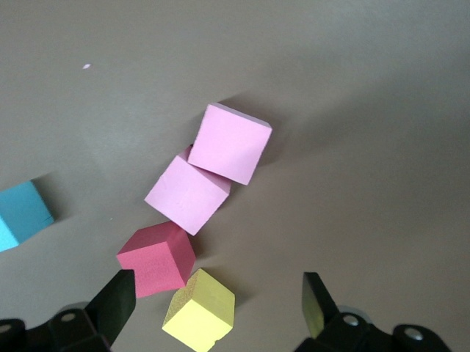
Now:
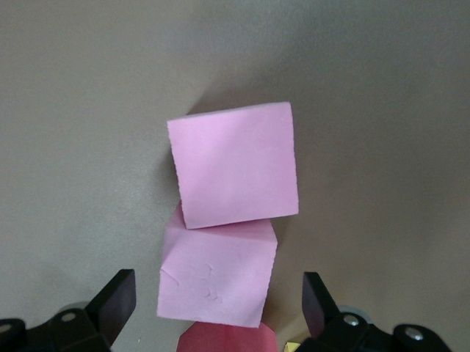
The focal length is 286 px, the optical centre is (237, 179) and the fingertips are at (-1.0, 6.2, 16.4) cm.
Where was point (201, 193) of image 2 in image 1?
[205, 148]
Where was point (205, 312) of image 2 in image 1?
[171, 211]
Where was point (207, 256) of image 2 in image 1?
[189, 182]
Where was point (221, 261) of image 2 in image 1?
[194, 189]
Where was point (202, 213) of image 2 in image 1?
[199, 158]
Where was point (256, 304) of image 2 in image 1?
[199, 223]
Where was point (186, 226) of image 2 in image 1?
[187, 161]
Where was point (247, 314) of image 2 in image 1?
[191, 225]
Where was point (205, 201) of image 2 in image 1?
[205, 153]
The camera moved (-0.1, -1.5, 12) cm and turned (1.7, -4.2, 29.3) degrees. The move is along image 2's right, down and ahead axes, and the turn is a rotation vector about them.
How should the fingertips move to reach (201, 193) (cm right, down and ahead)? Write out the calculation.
Same point in image 1: (205, 148)
Lens distortion: small
With the camera's turn undone = (205, 148) rotated by (-1.7, 4.2, -29.3) degrees = (216, 171)
Shift in y = 171 - 193 = -22 px
Pixels from centre = 171 - 179 = -8 px
Depth = (focal length * move down - pixels from centre * move ahead) / shift = (286 * (-1.5) - (-8) * 12) / (-22) = (-429 - (-96)) / (-22) = -333 / (-22) = 15.1 cm
Right of the camera = (x - centre x) * depth / focal length = (201 - 237) * 15.1 / 286 = -1.9 cm
Down from the camera = (y - centre y) * depth / focal length = (193 - 179) * 15.1 / 286 = 0.7 cm
From the fingertips = (right, down, depth) - fingertips = (-1.9, 0.7, 15.1) - (-1.0, 6.2, 16.4) = (-0.9, -5.5, -1.3) cm
Between the fingers? no
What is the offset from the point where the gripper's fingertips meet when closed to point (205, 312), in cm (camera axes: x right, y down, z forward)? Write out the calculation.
Same point in image 1: (171, 211)
Lens distortion: small
With the camera's turn undone = (171, 211) rotated by (-1.7, 4.2, -29.3) degrees = (218, 242)
Shift in y = 242 - 312 = -70 px
Pixels from centre = 242 - 179 = 63 px
Depth = (focal length * move down - pixels from centre * move ahead) / shift = (286 * (-1.5) - 63 * 12) / (-70) = (-429 - 756) / (-70) = -1185 / (-70) = 16.9 cm
Right of the camera = (x - centre x) * depth / focal length = (205 - 237) * 16.9 / 286 = -1.9 cm
Down from the camera = (y - centre y) * depth / focal length = (312 - 179) * 16.9 / 286 = 7.9 cm
From the fingertips = (right, down, depth) - fingertips = (-1.9, 7.9, 16.9) - (-1.0, 6.2, 16.4) = (-0.9, 1.7, 0.5) cm
Between the fingers? maybe
